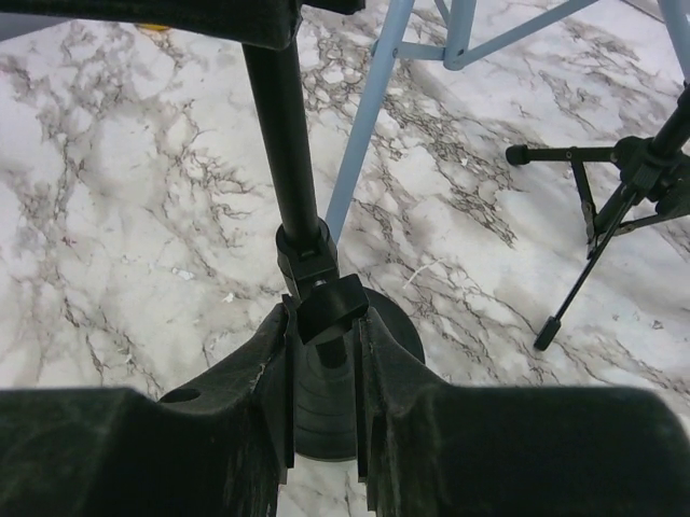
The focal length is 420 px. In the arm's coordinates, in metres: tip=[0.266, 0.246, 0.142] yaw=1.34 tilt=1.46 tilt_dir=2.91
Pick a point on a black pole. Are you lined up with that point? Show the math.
Black pole: at (274, 70)
Where the gripper would land, going straight down: (331, 316)
Offset right in the picture ≈ -0.006 m
Offset up in the picture ≈ 0.017 m
Picture right, in the arm's axes = (cos(yaw), sin(yaw)) = (cos(1.34), sin(1.34)) = (0.229, 0.973)
Picture up, in the arm's axes = (-sin(yaw), cos(yaw)) = (-0.973, 0.229)
Move = offset right × picture right + offset up × picture up = -0.006 × (0.229, 0.973) + 0.017 × (-0.973, 0.229) = (-0.018, -0.002) m
New position = tip + move = (0.266, 0.246) + (-0.018, -0.002) = (0.248, 0.244) m
Distance to move = √((-0.018)² + (-0.002)²) = 0.018 m
Lined up (within 0.02 m)? 0.018 < 0.02, so yes
